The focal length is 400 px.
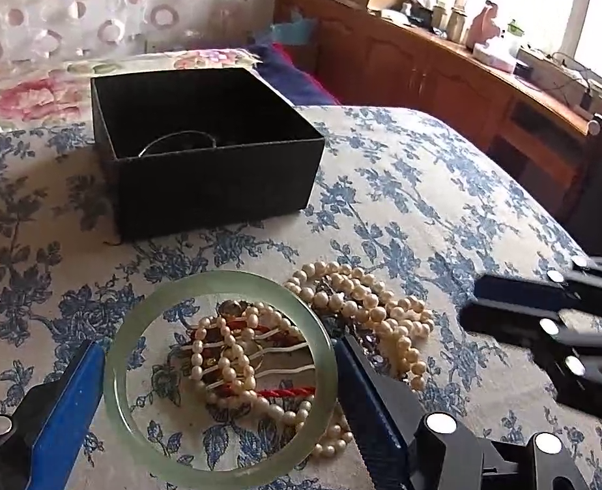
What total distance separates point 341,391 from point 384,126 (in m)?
0.37

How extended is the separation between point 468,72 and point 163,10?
151.2 centimetres

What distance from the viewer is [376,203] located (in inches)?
12.13

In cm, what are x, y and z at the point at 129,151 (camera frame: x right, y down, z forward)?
(-13.3, -7.5, 29.0)

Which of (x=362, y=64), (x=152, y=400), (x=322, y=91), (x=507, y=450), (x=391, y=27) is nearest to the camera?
(x=507, y=450)

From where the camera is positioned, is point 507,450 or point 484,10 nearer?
point 507,450

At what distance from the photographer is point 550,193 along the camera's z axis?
50.97 inches

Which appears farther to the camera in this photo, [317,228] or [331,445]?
[317,228]

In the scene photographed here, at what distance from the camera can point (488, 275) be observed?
208mm

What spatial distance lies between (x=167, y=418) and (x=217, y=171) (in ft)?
0.43

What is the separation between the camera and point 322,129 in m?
0.38

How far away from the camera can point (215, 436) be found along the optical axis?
0.15m

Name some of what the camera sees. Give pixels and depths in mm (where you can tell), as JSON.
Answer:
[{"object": "open black box", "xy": [208, 151], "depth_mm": 202}, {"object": "pale green jade bangle", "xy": [132, 351]}]

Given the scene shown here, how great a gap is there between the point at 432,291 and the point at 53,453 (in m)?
0.23

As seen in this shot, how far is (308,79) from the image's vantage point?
4.267ft

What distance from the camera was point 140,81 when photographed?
0.887 ft

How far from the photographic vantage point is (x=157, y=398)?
157 millimetres

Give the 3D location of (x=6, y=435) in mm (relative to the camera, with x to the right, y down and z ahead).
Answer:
(-55, 38, 56)
